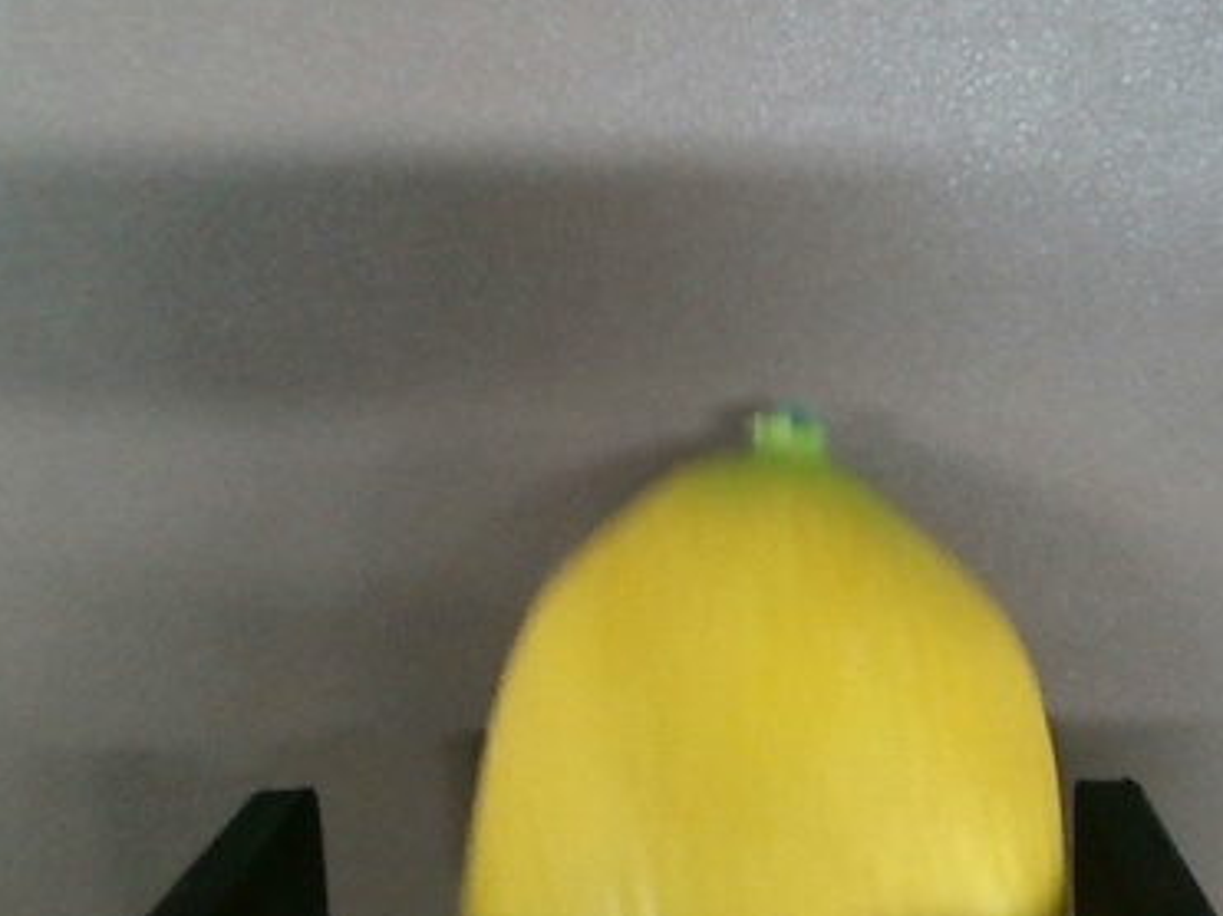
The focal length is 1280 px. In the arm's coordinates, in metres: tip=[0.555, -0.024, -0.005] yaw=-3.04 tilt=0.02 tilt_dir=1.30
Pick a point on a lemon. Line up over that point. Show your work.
Lemon: pixel (763, 812)
Going straight down, the gripper lands at: (701, 802)
Offset right in the picture ≈ 0.008 m
Offset up in the picture ≈ 0.023 m
Picture right, in the arm's axes = (cos(yaw), sin(yaw)) = (cos(-3.04), sin(-3.04)) = (-0.995, -0.101)
Picture up, in the arm's axes = (-sin(yaw), cos(yaw)) = (0.101, -0.995)
Move = offset right · picture right + offset up · picture up = 0.008 · (-0.995, -0.101) + 0.023 · (0.101, -0.995) = (-0.006, -0.024) m
Target = tip + move = (0.555, -0.024) + (-0.006, -0.024) = (0.549, -0.048) m
Length of the move = √((-0.006)² + (-0.024)²) = 0.025 m
Lined up already (within 0.02 m)? 0.025 ≥ 0.02, so no
